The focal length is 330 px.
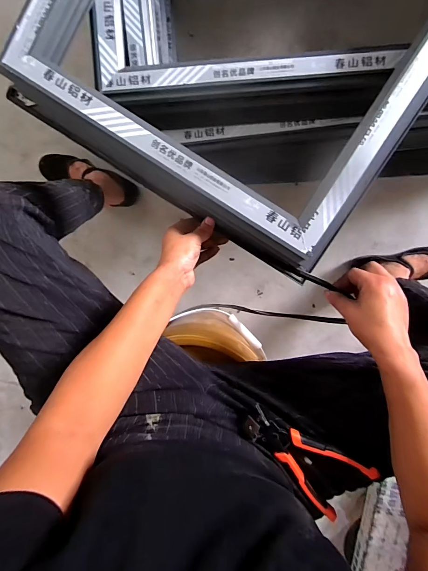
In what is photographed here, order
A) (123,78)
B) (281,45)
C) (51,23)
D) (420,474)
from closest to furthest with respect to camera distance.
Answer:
(420,474), (51,23), (123,78), (281,45)

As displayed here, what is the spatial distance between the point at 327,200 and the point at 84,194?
1.565 feet

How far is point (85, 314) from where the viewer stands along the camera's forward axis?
0.457m

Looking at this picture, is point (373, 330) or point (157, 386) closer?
point (373, 330)

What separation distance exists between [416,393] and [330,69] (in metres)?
0.451

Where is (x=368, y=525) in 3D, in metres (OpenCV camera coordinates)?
(0.429, 0.666, 0.907)

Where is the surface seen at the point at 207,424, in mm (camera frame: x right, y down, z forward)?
(-9, 176, 412)

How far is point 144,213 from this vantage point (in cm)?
92.1

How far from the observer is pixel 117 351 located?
385mm

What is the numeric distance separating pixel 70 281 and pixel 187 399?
230 mm

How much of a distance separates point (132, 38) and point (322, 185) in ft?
1.409

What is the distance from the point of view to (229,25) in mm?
843

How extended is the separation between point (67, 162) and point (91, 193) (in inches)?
8.55

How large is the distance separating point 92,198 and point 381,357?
608 millimetres

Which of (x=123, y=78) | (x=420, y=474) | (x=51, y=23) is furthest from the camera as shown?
(x=123, y=78)

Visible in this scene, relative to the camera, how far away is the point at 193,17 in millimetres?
830

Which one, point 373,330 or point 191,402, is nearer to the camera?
point 373,330

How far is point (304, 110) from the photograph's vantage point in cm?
53.4

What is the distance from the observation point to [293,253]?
434mm

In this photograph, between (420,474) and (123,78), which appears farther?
(123,78)

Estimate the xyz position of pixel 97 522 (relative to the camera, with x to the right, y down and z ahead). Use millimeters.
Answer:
(-81, 164, 226)

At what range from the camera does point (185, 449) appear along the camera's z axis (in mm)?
335

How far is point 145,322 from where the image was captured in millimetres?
411
